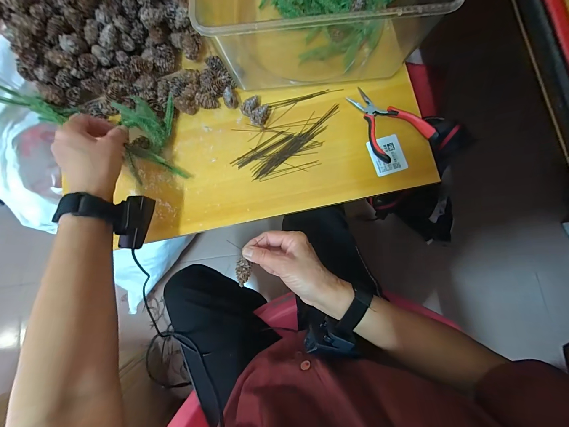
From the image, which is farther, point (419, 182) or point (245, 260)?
point (419, 182)

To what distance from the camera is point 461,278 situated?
0.770 meters

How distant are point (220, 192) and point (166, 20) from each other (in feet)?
0.944

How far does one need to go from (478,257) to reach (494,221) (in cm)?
12.4

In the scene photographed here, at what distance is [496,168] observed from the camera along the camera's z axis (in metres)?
0.655

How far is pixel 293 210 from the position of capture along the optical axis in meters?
0.377

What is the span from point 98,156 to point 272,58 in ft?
0.980

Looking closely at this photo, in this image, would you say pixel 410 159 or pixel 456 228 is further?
pixel 456 228

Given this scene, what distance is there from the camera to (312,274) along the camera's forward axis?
0.950 ft

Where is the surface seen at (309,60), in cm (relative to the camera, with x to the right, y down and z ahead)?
(4.1, -25.4, 40.5)

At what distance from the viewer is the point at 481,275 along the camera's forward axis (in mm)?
686

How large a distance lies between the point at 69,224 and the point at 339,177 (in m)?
0.345

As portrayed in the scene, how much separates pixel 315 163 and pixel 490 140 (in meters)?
0.664

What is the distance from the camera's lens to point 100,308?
25.9 centimetres

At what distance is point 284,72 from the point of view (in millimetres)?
409

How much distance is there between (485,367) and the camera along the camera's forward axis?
10.75 inches

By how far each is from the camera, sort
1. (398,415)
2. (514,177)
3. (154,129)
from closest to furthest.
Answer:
(398,415) < (154,129) < (514,177)

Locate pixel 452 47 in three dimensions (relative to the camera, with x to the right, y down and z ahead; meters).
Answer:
(0.560, -0.553, 0.816)

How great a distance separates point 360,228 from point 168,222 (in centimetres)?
67.1

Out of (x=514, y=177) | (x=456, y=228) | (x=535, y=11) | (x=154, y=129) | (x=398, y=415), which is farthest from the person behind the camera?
(x=456, y=228)

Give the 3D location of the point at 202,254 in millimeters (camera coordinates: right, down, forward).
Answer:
(-294, 149, 878)

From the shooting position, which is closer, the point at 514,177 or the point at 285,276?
the point at 285,276

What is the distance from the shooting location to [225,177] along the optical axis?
39.6cm
